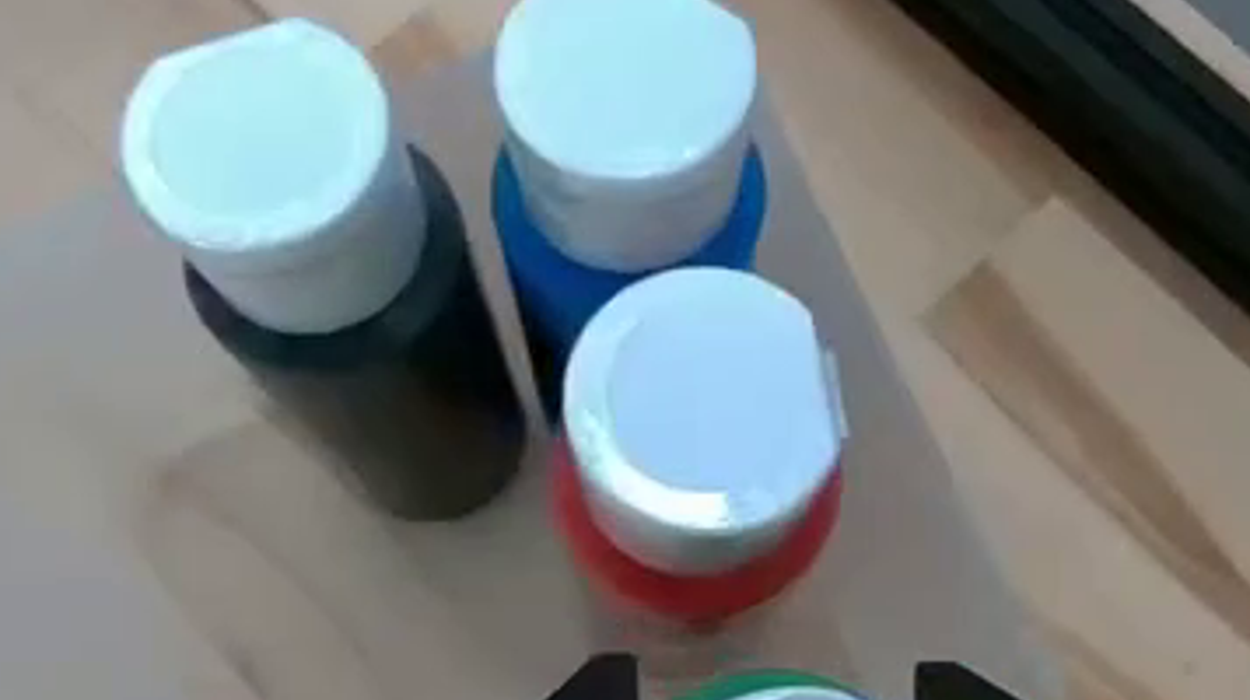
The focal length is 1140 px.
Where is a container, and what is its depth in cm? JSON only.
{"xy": [278, 180], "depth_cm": 11.1}
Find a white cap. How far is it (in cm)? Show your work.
Pixel: (621, 54)
Endpoints: (502, 113), (747, 113)
Span in the image = 747 - 502 = 245 px
Real span ~ 2.4 cm
Distance from the camera = focal length * real span / span in the image = 1140 * 2.4 / 245 = 11.2 cm
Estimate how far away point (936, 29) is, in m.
0.233
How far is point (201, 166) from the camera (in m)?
0.111
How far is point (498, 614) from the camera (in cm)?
20.4
